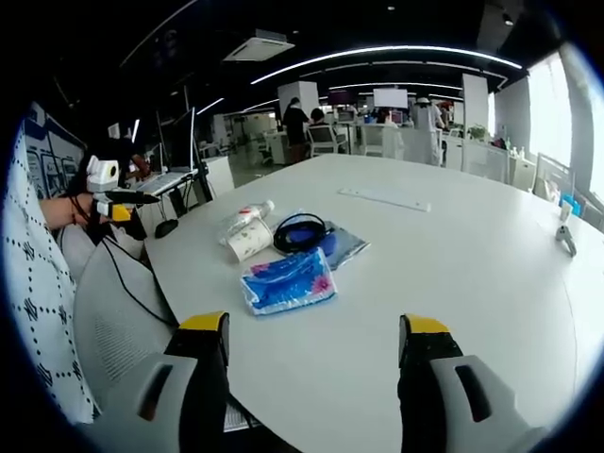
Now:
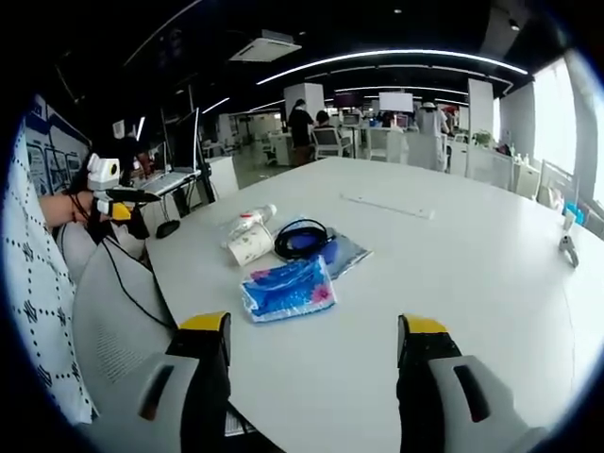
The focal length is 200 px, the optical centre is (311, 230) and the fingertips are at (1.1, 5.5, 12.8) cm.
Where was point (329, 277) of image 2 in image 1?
[328, 268]
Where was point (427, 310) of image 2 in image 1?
[427, 307]
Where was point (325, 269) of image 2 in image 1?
[324, 260]
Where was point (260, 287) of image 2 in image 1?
[261, 280]
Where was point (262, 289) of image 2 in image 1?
[263, 282]
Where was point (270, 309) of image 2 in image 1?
[271, 301]
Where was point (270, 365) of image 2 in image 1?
[272, 357]
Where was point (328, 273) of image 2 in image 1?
[328, 264]
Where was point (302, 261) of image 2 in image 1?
[301, 254]
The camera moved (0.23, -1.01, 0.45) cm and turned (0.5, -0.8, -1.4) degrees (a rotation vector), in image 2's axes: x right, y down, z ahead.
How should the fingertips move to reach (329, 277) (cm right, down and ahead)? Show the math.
In image 1: (328, 268)
Lens distortion: small
Without the rotation = (328, 268) rotated by (-0.5, 0.8, 1.4) degrees = (330, 270)
Shift in y = 270 - 277 = -7 px, too small to triangulate
Depth by eye ≈ 29.6 cm
Right of the camera ≈ 2.7 cm
Down from the camera ≈ 7.2 cm
Offset = (right, down, depth) - fingertips = (2.7, 7.2, 29.6) - (1.1, 5.5, 12.8) = (1.6, 1.7, 16.8) cm
Would the fingertips close on that exact spot? no
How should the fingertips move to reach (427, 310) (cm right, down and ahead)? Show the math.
In image 1: (427, 307)
Lens distortion: too large to triangulate
Depth by eye ≈ 25.0 cm
Right of the camera ≈ 17.9 cm
Down from the camera ≈ 12.4 cm
Offset = (right, down, depth) - fingertips = (17.9, 12.4, 25.0) - (1.1, 5.5, 12.8) = (16.8, 6.9, 12.2) cm
Would the fingertips close on that exact spot? no
